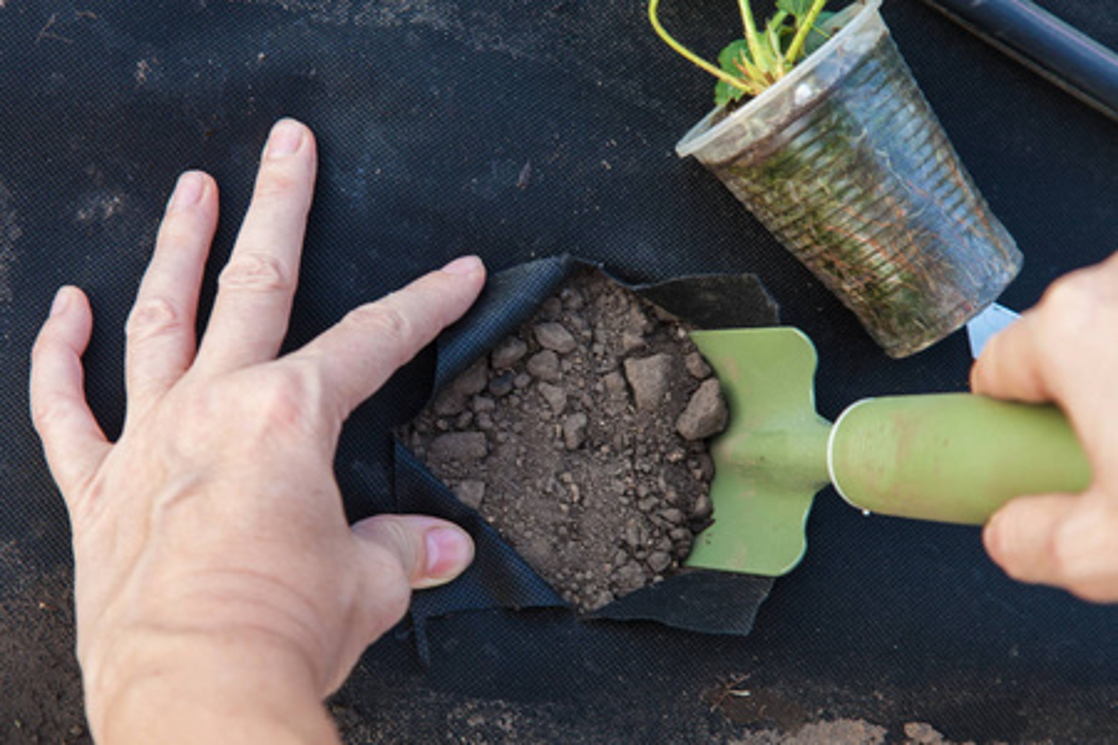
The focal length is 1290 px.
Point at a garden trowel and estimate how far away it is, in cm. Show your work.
Location: (858, 453)
Endpoints: (714, 453), (1086, 463)
Size in the image = sqrt((1086 - 714)**2 + (463 - 453)**2) = 372 px
Real size ~ 12.1 cm
Depth = focal length * real size / size in the image = 1290 * 12.1 / 372 = 42.0 cm
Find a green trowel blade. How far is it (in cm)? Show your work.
Location: (763, 450)
Endpoints: (756, 572), (768, 329)
Size in the image = sqrt((768 - 756)**2 + (572 - 329)**2) = 243 px
Real size ~ 9.2 cm
Depth = focal length * real size / size in the image = 1290 * 9.2 / 243 = 48.8 cm
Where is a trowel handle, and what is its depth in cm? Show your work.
Location: (952, 455)
Endpoints: (828, 455), (1084, 455)
Size in the image = 1084 - 828 = 256 px
Real size ~ 7.5 cm
Depth = focal length * real size / size in the image = 1290 * 7.5 / 256 = 37.8 cm
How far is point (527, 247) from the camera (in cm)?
49.4
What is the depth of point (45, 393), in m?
0.459
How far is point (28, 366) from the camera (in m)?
0.476
